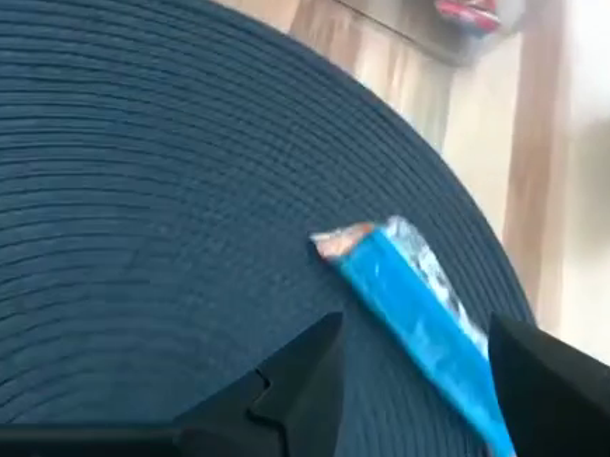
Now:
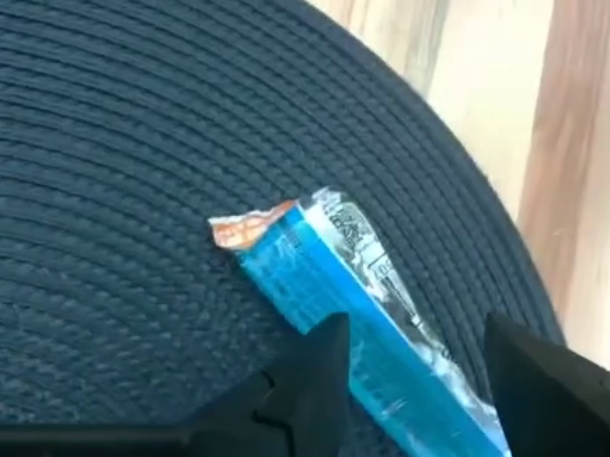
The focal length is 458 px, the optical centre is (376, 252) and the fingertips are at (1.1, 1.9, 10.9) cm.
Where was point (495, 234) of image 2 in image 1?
[490, 251]
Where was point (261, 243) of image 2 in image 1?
[353, 251]
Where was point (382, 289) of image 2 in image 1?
[433, 282]
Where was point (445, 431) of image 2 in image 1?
[471, 378]
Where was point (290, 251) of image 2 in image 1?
[374, 257]
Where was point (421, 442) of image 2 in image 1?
[454, 386]
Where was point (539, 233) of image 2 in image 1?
[516, 253]
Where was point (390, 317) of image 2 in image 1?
[442, 302]
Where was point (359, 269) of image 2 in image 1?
[423, 270]
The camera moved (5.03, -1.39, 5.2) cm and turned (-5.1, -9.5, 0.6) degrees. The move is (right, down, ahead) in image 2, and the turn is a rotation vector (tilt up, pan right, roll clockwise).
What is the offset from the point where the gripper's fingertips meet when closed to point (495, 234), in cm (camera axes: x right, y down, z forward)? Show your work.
Same point in image 1: (490, 251)
Lens distortion: small
Corrected for the turn = (490, 251) rotated by (5.1, 9.5, -0.6) degrees = (575, 207)
Shift in x = 575 − 495 = 80 px
Pixels from centre = 575 − 376 = 199 px
Depth = (focal length × move right − pixels from centre × move ahead) ÷ shift = (458 × 5.03 − 199 × 5.2) ÷ 80 = (2303.74 − 1034.8) ÷ 80 = 1268.94 ÷ 80 = 15.9 cm
Right of the camera = (x − centre x) × depth ÷ focal length = (495 − 376) × 15.9 ÷ 458 = 4.1 cm
Down from the camera = (y − centre y) × depth ÷ focal length = (234 − 252) × 15.9 ÷ 458 = -0.6 cm
Offset = (right, down, depth) − fingertips = (4.1, -0.6, 15.9) − (1.1, 1.9, 10.9) = (3.0, -2.5, 5.0) cm
Is that point where the fingertips would close? no
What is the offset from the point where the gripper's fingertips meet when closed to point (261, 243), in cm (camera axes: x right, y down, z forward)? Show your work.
Same point in image 1: (353, 251)
Lens distortion: small
Corrected for the turn = (353, 251) rotated by (5.1, 9.5, -0.6) degrees = (429, 210)
Shift in x = 429 − 261 = 168 px
Pixels from centre = 429 − 376 = 53 px
Depth = (focal length × move right − pixels from centre × move ahead) ÷ shift = (458 × 5.03 − 53 × 5.2) ÷ 168 = (2303.74 − 275.6) ÷ 168 = 2028.14 ÷ 168 = 12.1 cm
Right of the camera = (x − centre x) × depth ÷ focal length = (261 − 376) × 12.1 ÷ 458 = -3.0 cm
Down from the camera = (y − centre y) × depth ÷ focal length = (243 − 252) × 12.1 ÷ 458 = -0.2 cm
Offset = (right, down, depth) − fingertips = (-3.0, -0.2, 12.1) − (1.1, 1.9, 10.9) = (-4.1, -2.1, 1.2) cm
Is that point where the fingertips would close? no
